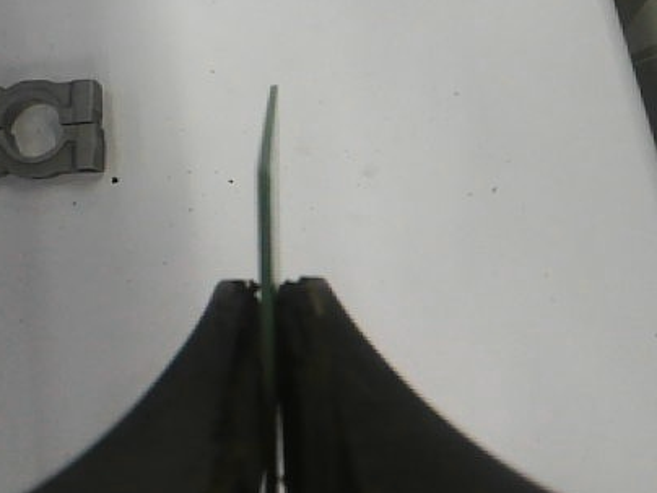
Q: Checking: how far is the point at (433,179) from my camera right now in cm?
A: Approximately 31.8 centimeters.
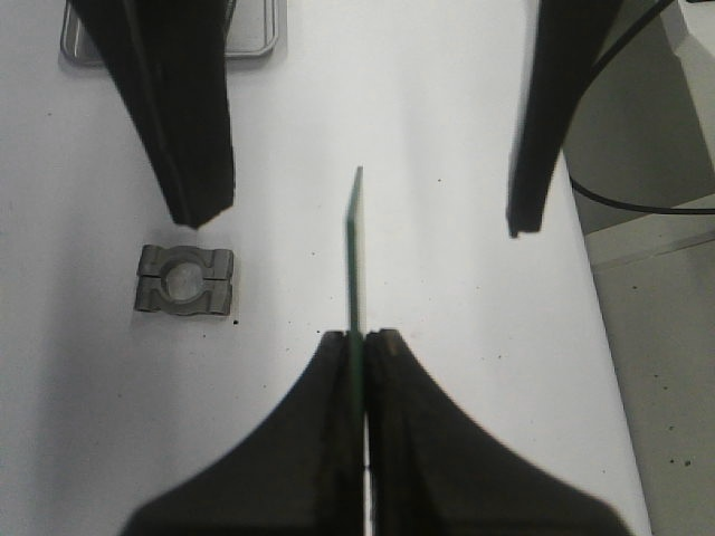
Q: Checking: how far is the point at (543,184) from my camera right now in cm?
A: Approximately 10.8 centimeters.
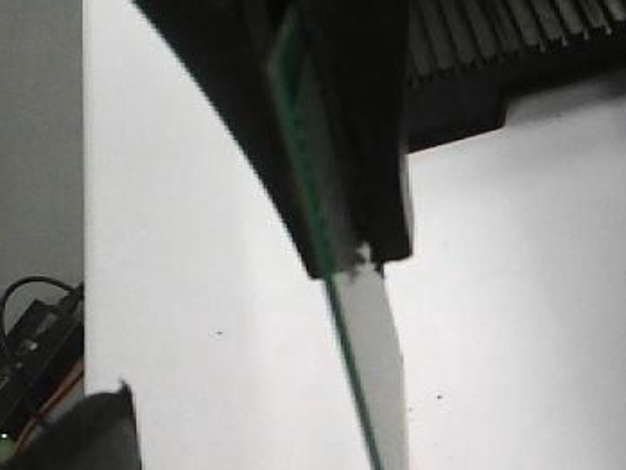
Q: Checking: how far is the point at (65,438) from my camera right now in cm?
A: Approximately 10.1 centimeters.
